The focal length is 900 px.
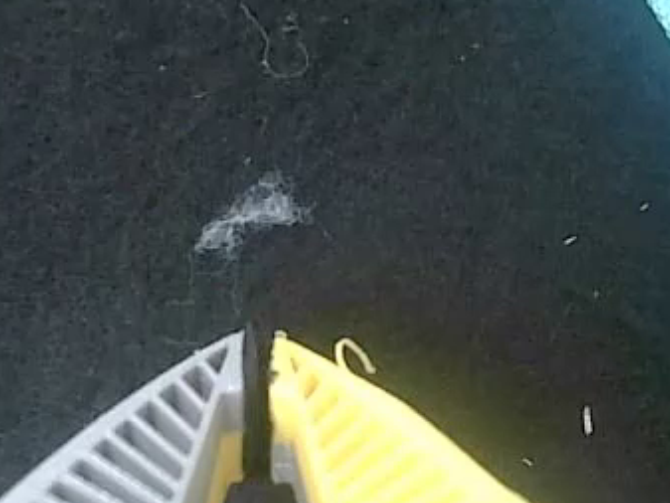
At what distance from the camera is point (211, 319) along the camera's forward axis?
7.02 inches

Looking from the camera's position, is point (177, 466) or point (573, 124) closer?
point (177, 466)

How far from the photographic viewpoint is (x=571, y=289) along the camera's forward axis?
181 millimetres

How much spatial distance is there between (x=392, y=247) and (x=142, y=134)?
0.055 m

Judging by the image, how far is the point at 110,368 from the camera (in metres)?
0.176

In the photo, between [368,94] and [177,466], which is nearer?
[177,466]

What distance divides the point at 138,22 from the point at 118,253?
0.156 ft

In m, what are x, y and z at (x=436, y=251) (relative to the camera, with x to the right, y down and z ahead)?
(0.020, 0.000, 0.181)

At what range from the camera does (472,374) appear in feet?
0.585

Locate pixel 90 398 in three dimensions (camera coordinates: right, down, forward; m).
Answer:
(-0.047, 0.028, 0.176)

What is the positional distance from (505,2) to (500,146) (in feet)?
0.100

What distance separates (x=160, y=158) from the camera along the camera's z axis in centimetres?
18.2

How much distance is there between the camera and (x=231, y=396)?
0.129m

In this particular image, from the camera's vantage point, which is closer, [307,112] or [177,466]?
[177,466]

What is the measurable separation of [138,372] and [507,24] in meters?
0.103

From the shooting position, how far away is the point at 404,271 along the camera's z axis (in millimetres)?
180

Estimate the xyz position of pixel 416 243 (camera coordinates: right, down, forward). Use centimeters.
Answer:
(1.6, -0.2, 18.1)

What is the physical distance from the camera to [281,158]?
0.182 metres

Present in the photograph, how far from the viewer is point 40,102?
18.2 cm

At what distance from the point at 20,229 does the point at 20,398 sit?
0.107ft
